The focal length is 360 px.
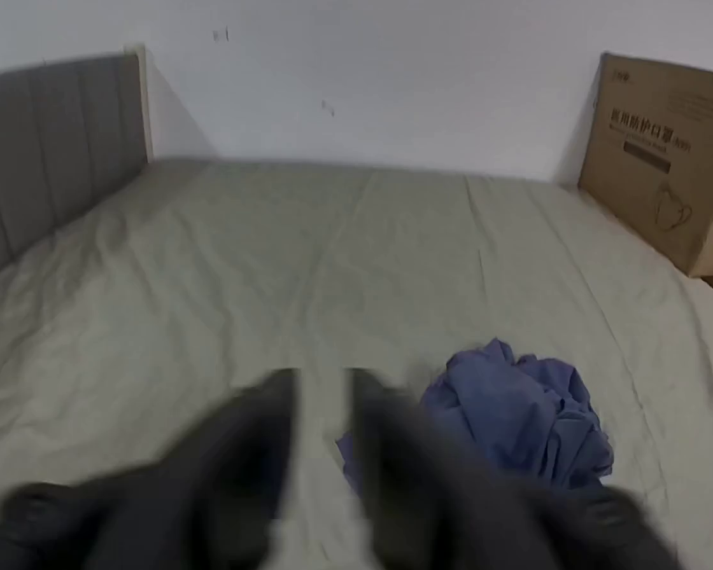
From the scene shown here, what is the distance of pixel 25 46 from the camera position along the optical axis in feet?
2.330

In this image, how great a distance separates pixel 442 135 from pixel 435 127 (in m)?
0.034

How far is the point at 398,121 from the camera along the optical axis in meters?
0.994

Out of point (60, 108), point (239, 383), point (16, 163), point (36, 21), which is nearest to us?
point (239, 383)

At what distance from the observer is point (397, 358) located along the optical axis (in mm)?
440

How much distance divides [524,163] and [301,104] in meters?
0.755

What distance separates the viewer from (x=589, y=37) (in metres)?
0.824

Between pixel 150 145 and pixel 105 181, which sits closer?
pixel 105 181

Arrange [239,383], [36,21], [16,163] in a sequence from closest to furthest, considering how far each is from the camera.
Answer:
[239,383]
[16,163]
[36,21]

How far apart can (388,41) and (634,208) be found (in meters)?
0.875

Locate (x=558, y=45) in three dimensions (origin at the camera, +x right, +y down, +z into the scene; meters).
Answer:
(0.664, -0.707, 0.849)

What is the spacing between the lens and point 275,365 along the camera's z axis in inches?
16.05

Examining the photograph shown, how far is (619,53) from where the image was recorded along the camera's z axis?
0.846 metres

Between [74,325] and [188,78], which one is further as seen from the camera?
[188,78]

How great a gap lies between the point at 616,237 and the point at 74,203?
132.9 cm

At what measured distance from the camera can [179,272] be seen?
52.4 cm

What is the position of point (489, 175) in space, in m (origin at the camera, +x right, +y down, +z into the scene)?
(0.436, -0.339, 1.086)

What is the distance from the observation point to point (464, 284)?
1.902 feet

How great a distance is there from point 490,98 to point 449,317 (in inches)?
31.62

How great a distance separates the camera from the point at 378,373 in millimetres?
417

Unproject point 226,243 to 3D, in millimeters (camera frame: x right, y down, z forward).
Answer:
(-230, -70, 611)

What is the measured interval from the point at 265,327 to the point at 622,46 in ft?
4.533

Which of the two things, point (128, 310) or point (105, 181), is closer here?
point (128, 310)
